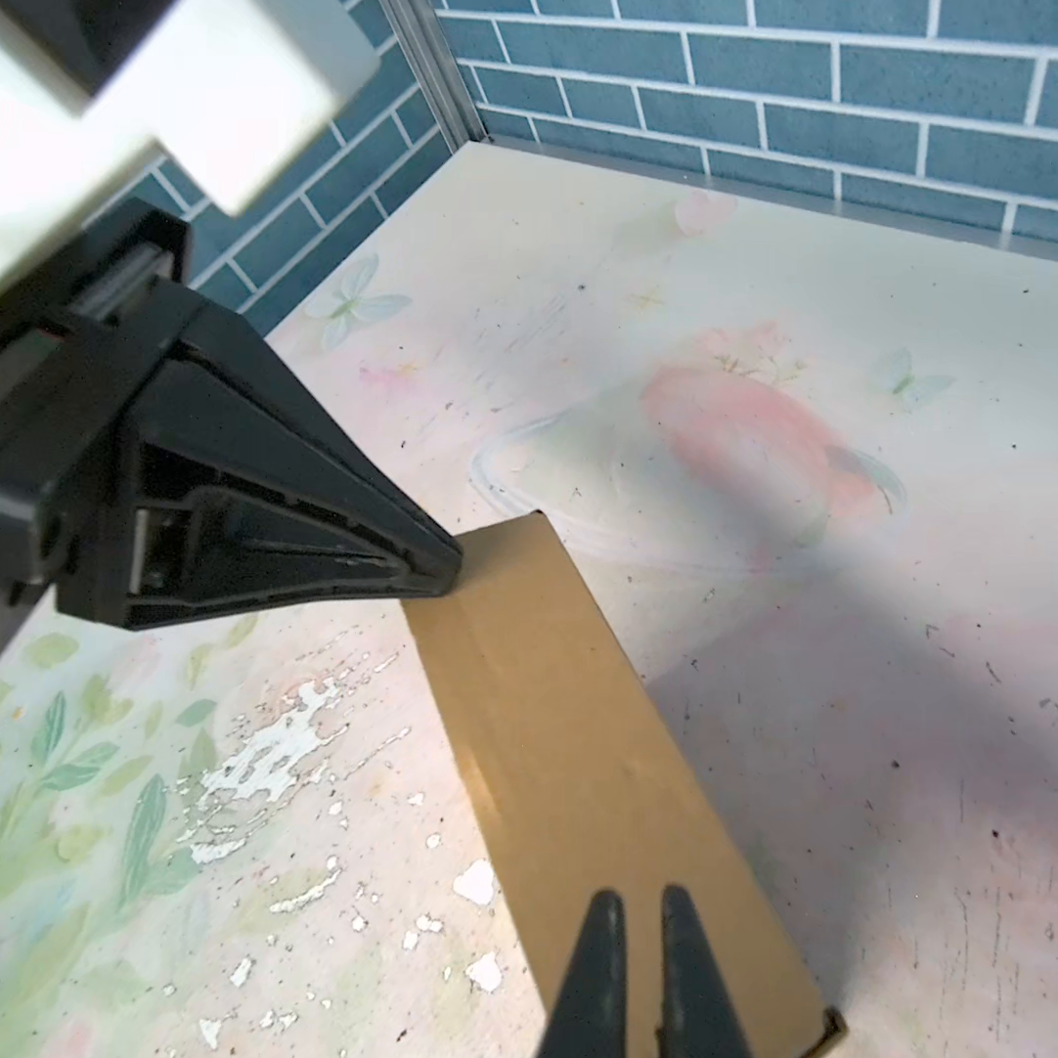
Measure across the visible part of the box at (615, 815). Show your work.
True size ≈ 5.0 cm
Edge pixels: (499, 883), (692, 771)
Size in pixels = √((692 - 499)² + (883 - 771)²) = 223 px
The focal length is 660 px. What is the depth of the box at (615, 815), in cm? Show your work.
Depth = focal length · true size / size in pixels = 660 · 5.0 / 223 = 14.8 cm
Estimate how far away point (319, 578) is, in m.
0.17
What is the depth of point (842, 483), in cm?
36.9
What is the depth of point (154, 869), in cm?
36.7
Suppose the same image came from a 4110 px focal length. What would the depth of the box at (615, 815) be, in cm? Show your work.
Depth = focal length · true size / size in pixels = 4110 · 5.0 / 223 = 92.2 cm
